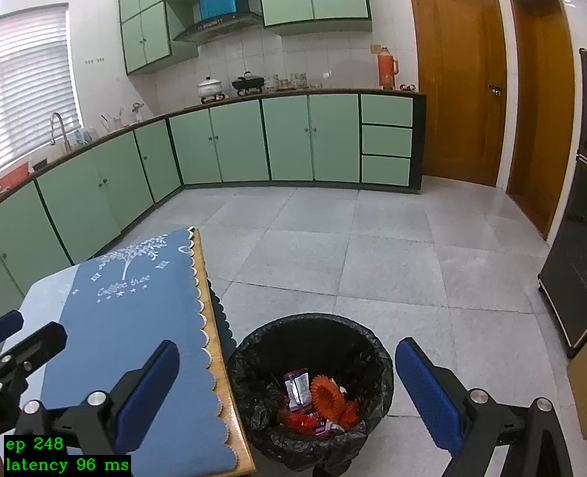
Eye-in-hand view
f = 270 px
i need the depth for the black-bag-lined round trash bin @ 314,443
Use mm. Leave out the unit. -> 368
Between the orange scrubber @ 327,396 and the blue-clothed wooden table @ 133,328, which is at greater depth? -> orange scrubber
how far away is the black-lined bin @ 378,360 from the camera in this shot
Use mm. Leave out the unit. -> 507
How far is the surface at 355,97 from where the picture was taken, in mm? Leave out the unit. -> 1662
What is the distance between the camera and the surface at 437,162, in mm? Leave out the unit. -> 2193
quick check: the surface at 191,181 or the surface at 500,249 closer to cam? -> surface at 500,249
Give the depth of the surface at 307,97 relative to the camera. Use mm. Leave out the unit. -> 1756
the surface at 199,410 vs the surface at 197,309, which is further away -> surface at 197,309
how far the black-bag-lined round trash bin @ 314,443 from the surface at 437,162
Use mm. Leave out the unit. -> 2494
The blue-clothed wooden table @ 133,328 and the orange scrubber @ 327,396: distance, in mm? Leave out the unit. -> 473
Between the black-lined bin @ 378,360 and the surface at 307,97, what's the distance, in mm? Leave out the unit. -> 1790
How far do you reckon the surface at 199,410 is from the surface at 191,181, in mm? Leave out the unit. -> 2455
